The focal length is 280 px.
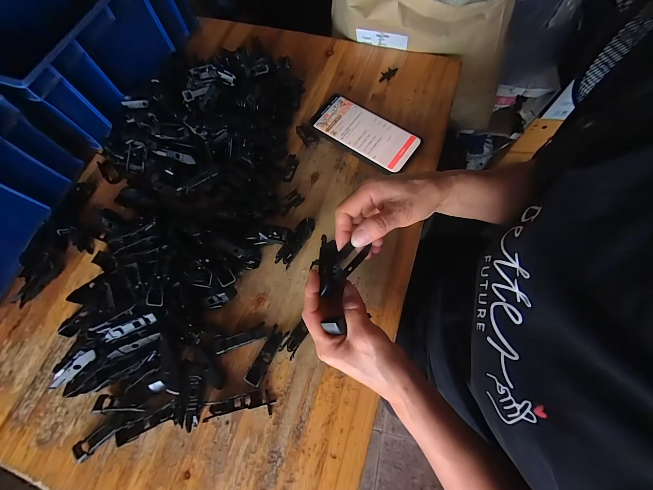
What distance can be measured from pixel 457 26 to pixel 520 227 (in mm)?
422

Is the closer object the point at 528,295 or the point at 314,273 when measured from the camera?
the point at 528,295

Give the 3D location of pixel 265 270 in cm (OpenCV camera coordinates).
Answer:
(-8.2, 3.4, 37.2)

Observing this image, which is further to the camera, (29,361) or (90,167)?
(90,167)

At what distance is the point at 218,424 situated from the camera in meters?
0.310

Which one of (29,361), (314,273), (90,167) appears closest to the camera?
(314,273)

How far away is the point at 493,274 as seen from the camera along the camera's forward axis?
243mm

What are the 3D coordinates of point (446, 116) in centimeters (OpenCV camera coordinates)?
(18.6, -19.8, 43.0)

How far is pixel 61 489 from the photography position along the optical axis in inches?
11.83

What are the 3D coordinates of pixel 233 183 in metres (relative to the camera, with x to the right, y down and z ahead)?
(-0.132, -0.086, 0.394)

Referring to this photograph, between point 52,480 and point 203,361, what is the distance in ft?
0.661

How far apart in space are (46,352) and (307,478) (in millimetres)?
358

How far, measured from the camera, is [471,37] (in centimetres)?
49.3

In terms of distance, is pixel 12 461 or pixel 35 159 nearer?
pixel 12 461

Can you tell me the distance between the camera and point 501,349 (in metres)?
0.216

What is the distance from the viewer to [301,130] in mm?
438

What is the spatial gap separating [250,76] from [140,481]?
0.538m

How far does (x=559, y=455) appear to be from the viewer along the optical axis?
0.168m

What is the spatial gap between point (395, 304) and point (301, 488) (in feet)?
0.709

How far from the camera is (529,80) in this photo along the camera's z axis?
76.2 centimetres

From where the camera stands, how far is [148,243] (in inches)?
13.91

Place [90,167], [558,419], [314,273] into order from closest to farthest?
[558,419], [314,273], [90,167]

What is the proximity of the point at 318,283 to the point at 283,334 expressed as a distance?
10.1 centimetres
